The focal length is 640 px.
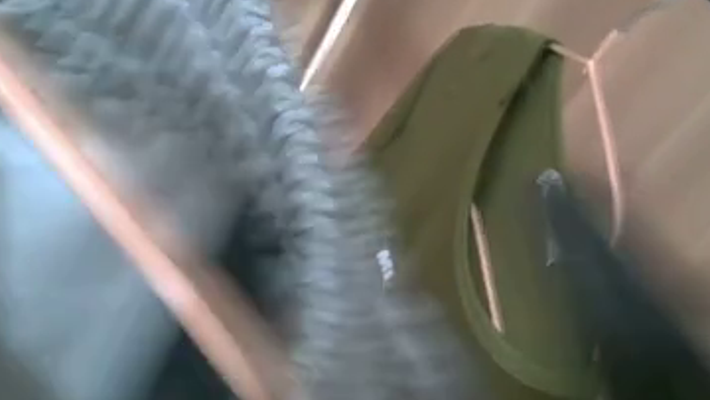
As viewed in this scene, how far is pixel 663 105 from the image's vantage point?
623 millimetres

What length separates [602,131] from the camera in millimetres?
660

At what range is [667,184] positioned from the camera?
25.74 inches

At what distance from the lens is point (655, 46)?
0.60 m

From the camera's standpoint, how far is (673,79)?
0.61m
